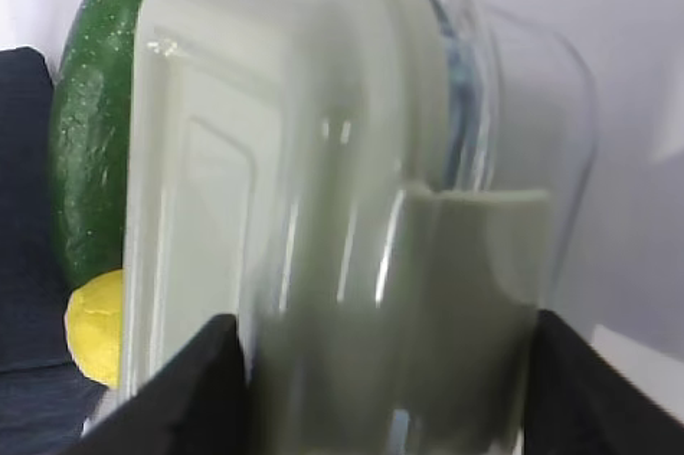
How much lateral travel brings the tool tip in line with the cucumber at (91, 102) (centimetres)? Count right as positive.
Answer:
-11.0
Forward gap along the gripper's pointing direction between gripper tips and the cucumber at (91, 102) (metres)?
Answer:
0.174
